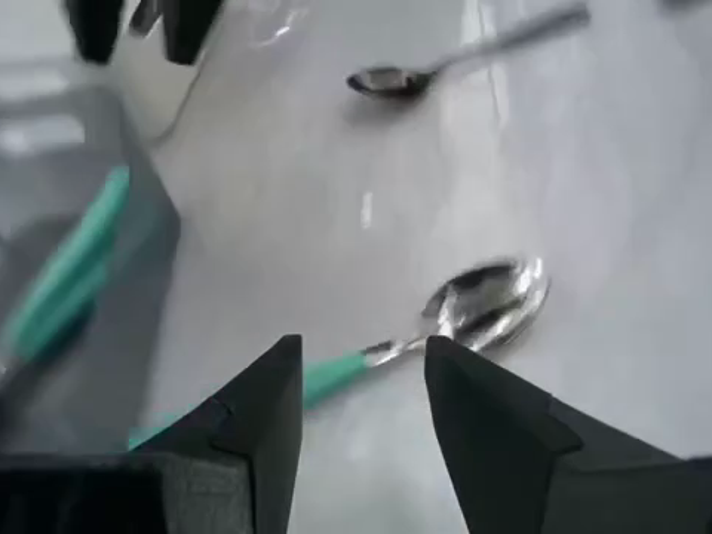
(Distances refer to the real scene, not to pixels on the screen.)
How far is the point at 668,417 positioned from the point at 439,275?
0.105 meters

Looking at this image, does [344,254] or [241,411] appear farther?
[344,254]

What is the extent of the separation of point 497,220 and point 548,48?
0.135m

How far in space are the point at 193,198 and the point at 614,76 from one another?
25.5 centimetres

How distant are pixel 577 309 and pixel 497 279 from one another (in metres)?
0.036

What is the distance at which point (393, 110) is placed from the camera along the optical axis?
29.7 centimetres

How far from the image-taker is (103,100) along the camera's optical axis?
0.989ft

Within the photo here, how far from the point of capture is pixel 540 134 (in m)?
0.270

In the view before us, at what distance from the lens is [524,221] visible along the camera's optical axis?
0.796ft

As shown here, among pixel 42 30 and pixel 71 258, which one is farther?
pixel 42 30

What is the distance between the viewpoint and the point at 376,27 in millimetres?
343

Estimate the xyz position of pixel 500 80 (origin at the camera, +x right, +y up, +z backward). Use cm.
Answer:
(8.7, 11.2, -29.6)

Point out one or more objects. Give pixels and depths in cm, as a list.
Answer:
- teal-handled spoon [467,313]: 22.1 cm

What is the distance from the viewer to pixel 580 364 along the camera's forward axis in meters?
0.203

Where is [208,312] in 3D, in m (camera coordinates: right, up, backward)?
(-0.076, -0.023, -0.242)

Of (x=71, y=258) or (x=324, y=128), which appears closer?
(x=71, y=258)

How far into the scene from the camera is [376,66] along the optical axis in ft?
1.053

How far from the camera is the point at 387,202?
261mm
